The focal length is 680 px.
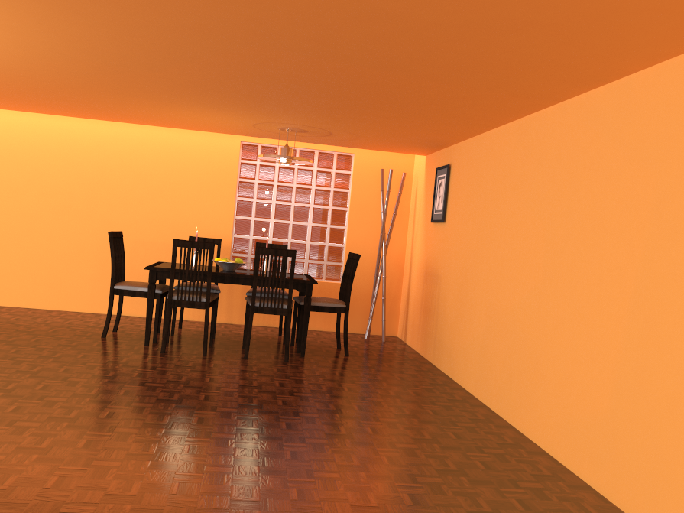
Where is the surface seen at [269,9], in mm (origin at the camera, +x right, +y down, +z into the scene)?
(-257, -875, 2389)

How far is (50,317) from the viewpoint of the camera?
5.74 m

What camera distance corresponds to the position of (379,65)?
3033 mm

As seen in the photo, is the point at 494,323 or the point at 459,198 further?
the point at 459,198

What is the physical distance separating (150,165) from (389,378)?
3114 millimetres

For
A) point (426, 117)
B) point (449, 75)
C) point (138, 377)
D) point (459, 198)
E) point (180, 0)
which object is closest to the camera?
point (180, 0)

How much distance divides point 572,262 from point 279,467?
162 centimetres

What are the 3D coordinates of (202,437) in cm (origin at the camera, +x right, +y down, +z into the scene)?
(-61, 79, 297)

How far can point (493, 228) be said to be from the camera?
13.9 ft

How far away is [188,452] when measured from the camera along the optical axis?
9.06 feet

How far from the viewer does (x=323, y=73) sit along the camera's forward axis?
10.8 feet

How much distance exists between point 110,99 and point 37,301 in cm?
245

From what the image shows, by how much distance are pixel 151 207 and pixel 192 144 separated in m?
0.69

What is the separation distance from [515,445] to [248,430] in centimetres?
130

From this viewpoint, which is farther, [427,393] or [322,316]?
[322,316]

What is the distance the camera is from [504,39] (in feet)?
8.16

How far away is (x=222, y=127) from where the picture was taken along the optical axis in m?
5.48

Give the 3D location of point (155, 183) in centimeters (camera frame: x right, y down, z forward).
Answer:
(-172, -67, 623)

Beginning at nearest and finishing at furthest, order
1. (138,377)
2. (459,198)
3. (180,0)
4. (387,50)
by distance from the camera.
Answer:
(180,0)
(387,50)
(138,377)
(459,198)

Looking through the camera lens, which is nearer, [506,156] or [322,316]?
[506,156]

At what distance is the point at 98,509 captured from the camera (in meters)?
2.16

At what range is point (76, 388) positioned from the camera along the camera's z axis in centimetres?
356

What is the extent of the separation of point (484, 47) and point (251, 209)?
13.3 ft
